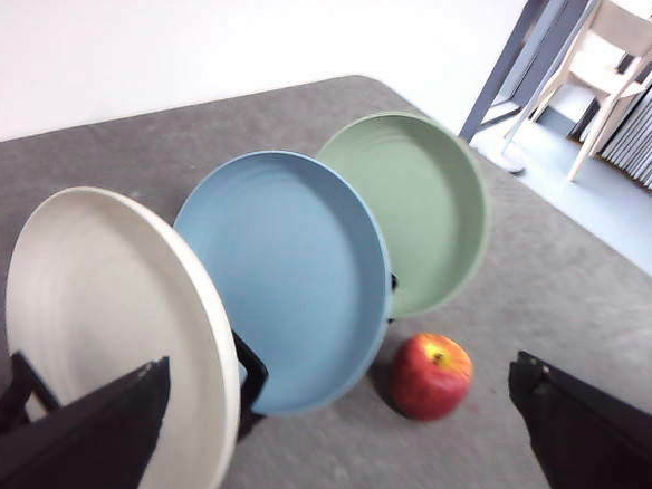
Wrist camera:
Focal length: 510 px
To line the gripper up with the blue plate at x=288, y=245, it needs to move 4 centimeters to the left.
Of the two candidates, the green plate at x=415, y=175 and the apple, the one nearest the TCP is the apple.
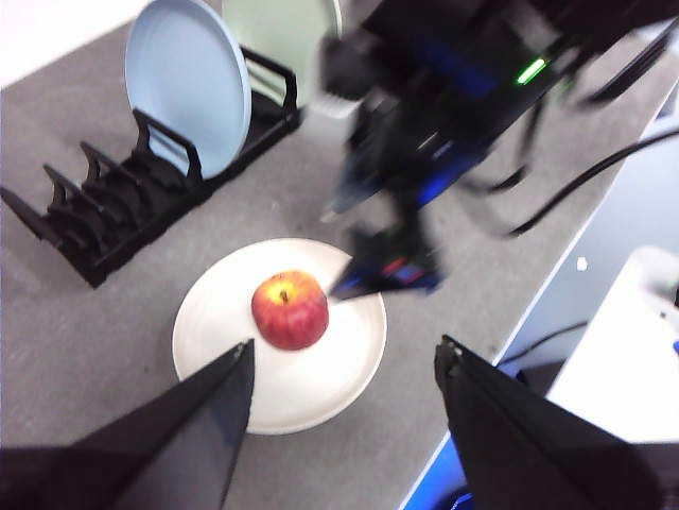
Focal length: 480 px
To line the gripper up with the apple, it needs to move 5 centimeters to the left.
